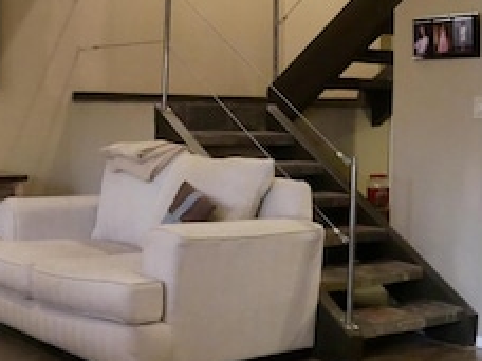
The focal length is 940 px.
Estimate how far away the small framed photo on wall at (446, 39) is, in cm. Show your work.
Opposite edges: (412, 38), (480, 35)
True size ≈ 36.3 cm
Apparent size = √((480 - 412)² + (38 - 35)²) = 68 px
Depth = focal length · true size / apparent size = 940 · 36.3 / 68 = 501.8 cm
